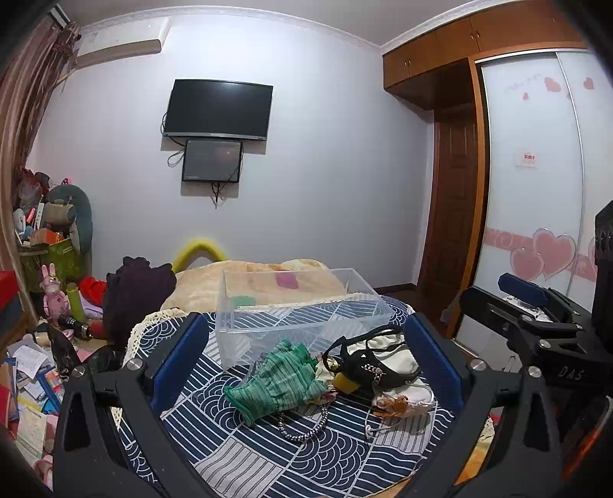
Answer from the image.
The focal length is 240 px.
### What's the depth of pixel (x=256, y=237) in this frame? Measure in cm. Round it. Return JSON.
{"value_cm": 168}

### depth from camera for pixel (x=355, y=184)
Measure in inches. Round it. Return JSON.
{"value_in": 74}

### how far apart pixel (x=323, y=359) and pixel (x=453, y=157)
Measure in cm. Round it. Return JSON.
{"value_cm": 235}

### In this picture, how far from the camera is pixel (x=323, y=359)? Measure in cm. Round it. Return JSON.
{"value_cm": 26}

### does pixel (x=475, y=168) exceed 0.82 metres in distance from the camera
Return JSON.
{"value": true}

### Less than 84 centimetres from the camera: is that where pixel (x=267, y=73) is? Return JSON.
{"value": false}

